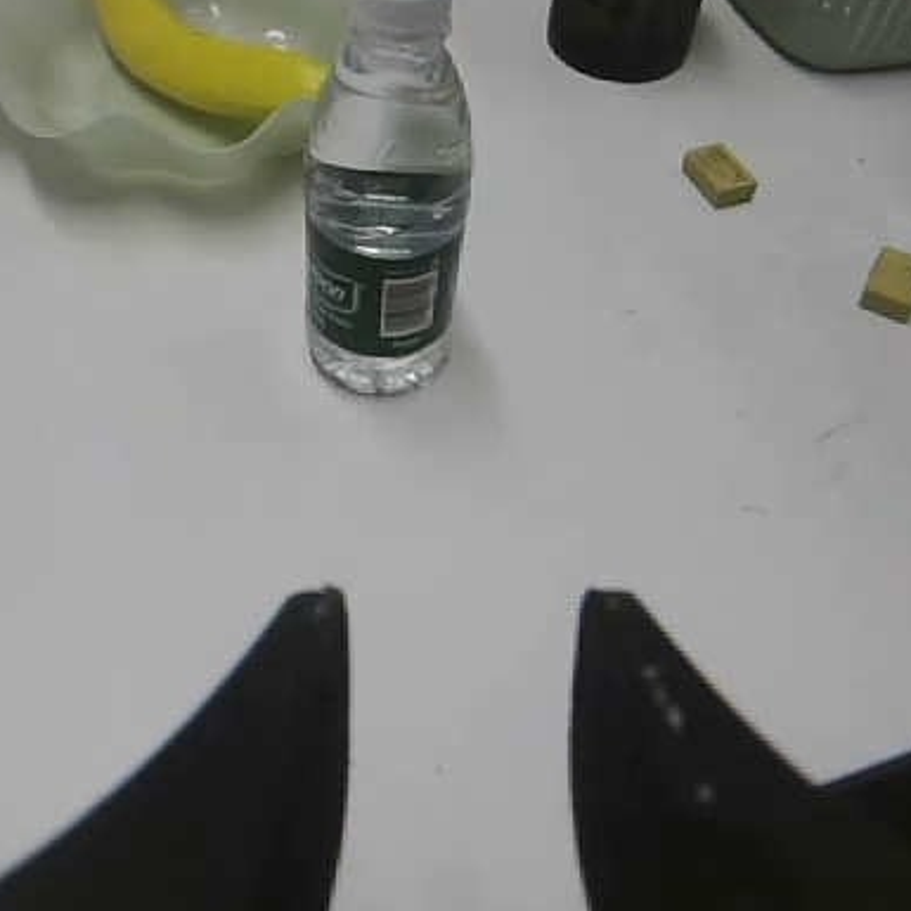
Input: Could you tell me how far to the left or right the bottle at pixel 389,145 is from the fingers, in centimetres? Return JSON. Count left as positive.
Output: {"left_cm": 1.9}
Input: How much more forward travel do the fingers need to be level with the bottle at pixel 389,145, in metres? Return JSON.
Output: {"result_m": 0.276}
